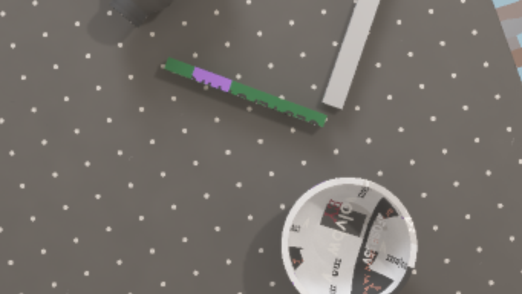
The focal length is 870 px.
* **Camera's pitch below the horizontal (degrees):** 88
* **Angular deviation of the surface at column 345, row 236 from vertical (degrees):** 90
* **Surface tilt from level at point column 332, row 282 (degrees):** 52
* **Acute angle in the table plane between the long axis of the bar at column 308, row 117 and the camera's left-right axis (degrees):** 20
